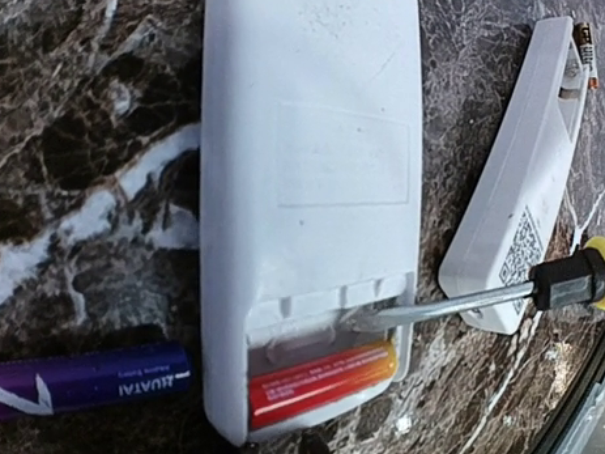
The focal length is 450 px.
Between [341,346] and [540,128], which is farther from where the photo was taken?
[540,128]

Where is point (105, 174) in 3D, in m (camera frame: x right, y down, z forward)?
(-0.036, -0.009, 0.075)

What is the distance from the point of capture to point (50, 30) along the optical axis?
66mm

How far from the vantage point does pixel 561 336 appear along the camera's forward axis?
0.776 ft

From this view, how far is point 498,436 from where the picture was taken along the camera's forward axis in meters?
0.194

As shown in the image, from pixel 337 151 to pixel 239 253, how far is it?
0.088 feet

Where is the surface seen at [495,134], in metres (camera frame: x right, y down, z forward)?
(0.076, -0.035, 0.161)

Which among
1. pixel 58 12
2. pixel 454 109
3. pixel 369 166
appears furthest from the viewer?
pixel 454 109

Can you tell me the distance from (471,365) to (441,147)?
0.284 ft

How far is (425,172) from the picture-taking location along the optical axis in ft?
0.436

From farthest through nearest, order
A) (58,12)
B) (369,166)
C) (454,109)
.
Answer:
1. (454,109)
2. (369,166)
3. (58,12)

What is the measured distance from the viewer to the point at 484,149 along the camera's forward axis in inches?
6.12

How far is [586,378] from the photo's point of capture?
11.77 inches

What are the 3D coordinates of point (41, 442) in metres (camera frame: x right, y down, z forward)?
(-0.050, 0.043, 0.070)

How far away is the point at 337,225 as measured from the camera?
0.277 ft

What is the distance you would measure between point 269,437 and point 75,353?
41mm

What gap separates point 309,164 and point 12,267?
55 millimetres

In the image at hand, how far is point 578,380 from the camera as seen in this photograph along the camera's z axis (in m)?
0.284

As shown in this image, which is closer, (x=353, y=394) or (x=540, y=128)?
(x=353, y=394)

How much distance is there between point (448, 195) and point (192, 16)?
9.7 centimetres

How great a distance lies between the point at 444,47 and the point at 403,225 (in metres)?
0.076

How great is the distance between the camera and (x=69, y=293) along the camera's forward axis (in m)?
0.073

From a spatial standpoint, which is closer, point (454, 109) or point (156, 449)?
point (156, 449)
